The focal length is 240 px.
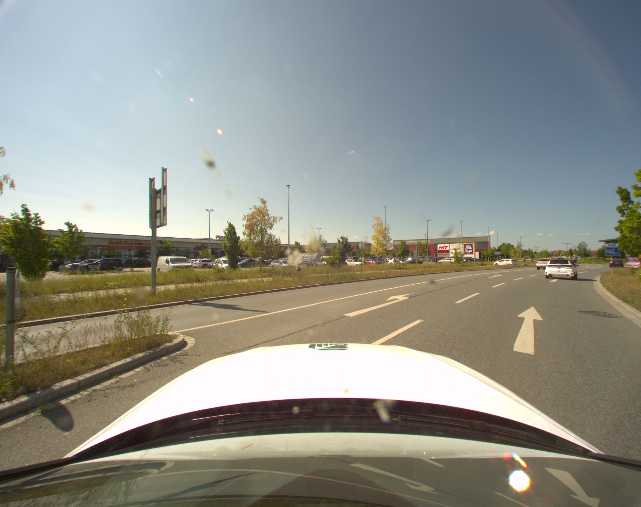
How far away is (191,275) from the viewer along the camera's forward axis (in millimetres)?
14314

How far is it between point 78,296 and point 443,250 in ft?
186

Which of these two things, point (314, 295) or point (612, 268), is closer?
point (314, 295)

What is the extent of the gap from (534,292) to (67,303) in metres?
17.0

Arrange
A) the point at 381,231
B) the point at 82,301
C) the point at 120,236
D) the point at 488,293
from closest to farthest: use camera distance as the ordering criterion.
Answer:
the point at 82,301
the point at 488,293
the point at 381,231
the point at 120,236

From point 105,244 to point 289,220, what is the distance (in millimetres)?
44077

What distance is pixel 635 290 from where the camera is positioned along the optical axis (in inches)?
331

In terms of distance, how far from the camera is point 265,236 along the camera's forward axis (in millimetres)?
19759

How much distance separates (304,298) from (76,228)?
34500 millimetres

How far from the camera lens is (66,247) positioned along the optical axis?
2643cm

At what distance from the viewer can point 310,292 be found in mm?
10503

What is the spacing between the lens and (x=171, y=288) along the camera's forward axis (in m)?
10.5

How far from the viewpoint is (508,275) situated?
61.9ft

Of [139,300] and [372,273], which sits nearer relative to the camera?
[139,300]

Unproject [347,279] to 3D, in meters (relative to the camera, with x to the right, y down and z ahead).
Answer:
(1.43, 1.74, 15.51)

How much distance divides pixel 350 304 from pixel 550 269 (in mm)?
18466

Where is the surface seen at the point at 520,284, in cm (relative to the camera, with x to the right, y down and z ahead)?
(1068, 172, 1312)

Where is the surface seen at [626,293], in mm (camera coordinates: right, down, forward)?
(10300, 1402, 8189)

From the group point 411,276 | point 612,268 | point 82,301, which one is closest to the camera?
point 82,301

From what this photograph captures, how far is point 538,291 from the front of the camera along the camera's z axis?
1031cm

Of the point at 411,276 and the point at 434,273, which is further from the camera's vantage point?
the point at 434,273

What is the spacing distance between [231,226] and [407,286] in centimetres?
1858

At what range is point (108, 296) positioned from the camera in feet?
27.0
